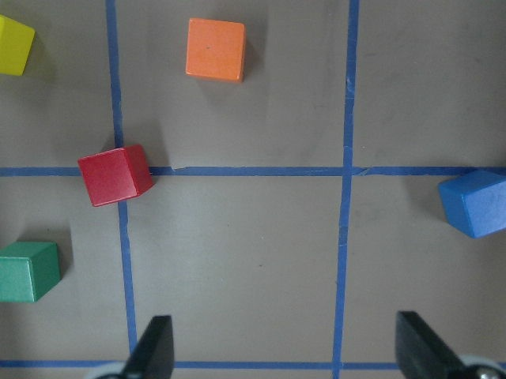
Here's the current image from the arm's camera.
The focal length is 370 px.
(1) For a 0.09 m opening, is the red block located at 116,175 narrow enough? Answer yes or no.
Solution: yes
